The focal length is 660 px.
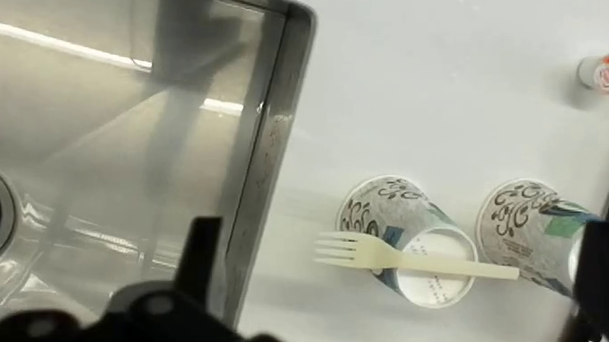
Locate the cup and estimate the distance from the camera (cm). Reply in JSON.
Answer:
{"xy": [399, 215], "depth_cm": 48.5}

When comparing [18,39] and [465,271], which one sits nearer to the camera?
[465,271]

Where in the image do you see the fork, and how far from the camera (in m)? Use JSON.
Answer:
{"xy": [413, 259], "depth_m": 0.452}

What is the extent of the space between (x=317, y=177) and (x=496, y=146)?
158 millimetres

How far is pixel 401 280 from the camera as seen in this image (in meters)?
0.456

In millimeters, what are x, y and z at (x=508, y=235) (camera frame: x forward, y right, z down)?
(548, 167, 53)

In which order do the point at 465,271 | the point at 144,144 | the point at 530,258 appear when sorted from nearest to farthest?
the point at 465,271
the point at 530,258
the point at 144,144

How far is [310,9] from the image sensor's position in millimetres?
523

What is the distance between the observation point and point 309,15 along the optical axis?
0.526 meters

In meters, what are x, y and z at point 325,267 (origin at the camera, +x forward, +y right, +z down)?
(0.566, 0.018, 0.083)

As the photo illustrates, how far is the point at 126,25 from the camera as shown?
1.790 feet

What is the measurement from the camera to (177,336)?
0.106 metres

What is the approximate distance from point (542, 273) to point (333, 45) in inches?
9.52

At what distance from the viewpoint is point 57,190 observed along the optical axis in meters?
0.586

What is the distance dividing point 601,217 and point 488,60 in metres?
0.177

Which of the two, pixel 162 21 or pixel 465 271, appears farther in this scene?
pixel 162 21

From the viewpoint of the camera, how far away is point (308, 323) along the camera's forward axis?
0.573 m

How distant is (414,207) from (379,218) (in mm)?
28

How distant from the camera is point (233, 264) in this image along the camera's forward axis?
0.578 meters
